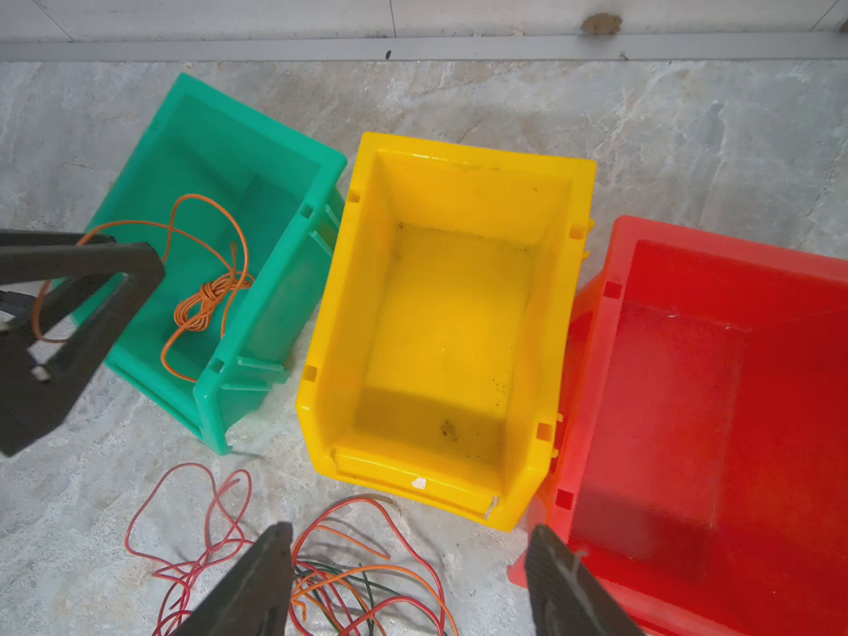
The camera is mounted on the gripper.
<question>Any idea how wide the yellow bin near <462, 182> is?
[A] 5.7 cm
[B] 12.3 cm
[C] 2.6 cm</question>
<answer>B</answer>
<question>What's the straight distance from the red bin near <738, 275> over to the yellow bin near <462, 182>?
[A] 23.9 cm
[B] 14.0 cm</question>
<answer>B</answer>
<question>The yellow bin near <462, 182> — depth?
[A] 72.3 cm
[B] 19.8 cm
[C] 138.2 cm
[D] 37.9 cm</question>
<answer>B</answer>
